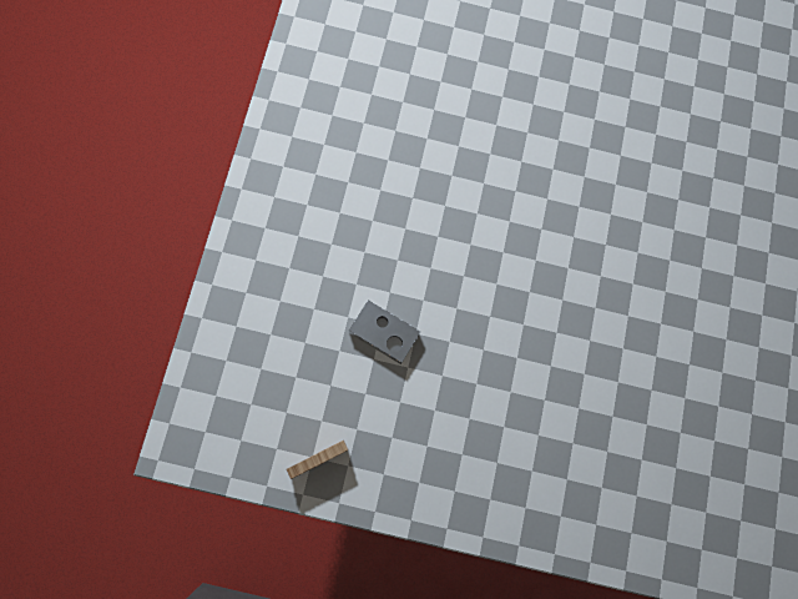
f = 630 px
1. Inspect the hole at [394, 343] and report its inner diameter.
20 mm
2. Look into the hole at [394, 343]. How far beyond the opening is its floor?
10 mm
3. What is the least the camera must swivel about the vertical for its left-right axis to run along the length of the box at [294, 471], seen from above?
26°
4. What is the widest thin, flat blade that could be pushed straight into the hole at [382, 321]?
15 mm
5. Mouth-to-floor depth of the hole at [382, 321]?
15 mm
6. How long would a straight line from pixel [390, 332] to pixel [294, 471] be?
196 mm
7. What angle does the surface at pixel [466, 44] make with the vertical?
90°
